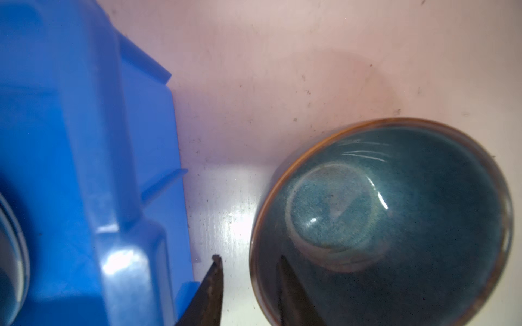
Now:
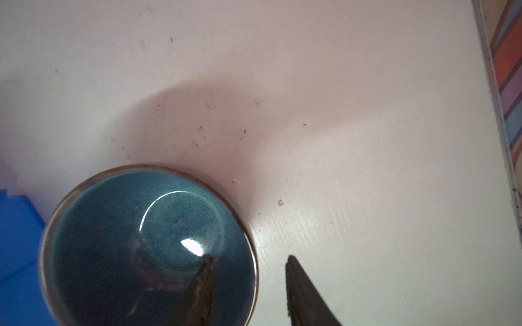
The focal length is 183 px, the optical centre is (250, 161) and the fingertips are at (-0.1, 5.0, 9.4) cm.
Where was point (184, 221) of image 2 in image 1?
[339, 199]
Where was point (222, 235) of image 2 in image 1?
[367, 229]
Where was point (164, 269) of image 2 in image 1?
[301, 239]
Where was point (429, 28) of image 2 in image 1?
out of view
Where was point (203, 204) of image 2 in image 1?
[367, 190]
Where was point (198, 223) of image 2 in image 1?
[351, 207]
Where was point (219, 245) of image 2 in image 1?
[359, 238]
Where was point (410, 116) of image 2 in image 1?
out of view
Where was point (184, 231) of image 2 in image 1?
[334, 209]
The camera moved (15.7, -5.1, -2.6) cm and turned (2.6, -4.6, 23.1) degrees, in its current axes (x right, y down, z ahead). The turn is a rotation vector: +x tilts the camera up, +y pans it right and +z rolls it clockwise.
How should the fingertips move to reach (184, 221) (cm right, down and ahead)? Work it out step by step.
In image 1: (339, 199)
Lens distortion: small
Without the rotation = (339, 199) rotated by (-2.6, 4.6, -23.1) degrees = (368, 166)
Disparity in x = 368 − 184 = 184 px
Pixels from centre = 368 − 250 = 118 px
Depth = (focal length × move right − pixels from centre × move ahead) / disparity = (183 × 15.7 − 118 × (-2.6)) / 184 = (2873.1 − (-306.8)) / 184 = 3179.9 / 184 = 17.3 cm
Right of the camera ≈ -6.3 cm
Down from the camera ≈ 5.3 cm
From the fingertips = (right, down, depth) − fingertips = (-6.3, 5.3, 17.3) − (-0.1, 5.0, 9.4) = (-6.2, 0.3, 7.9) cm
Would the fingertips close on that exact spot? no
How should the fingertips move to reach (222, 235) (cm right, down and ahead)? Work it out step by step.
In image 1: (367, 229)
Lens distortion: small
Without the rotation = (367, 229) rotated by (-2.6, 4.6, -23.1) degrees = (411, 184)
Disparity in x = 411 − 222 = 189 px
Pixels from centre = 411 − 250 = 161 px
Depth = (focal length × move right − pixels from centre × move ahead) / disparity = (183 × 15.7 − 161 × (-2.6)) / 189 = (2873.1 − (-418.6)) / 189 = 3291.7 / 189 = 17.4 cm
Right of the camera ≈ -2.7 cm
Down from the camera ≈ 6.6 cm
From the fingertips = (right, down, depth) − fingertips = (-2.7, 6.6, 17.4) − (-0.1, 5.0, 9.4) = (-2.6, 1.6, 8.0) cm
Would the fingertips close on that exact spot? no
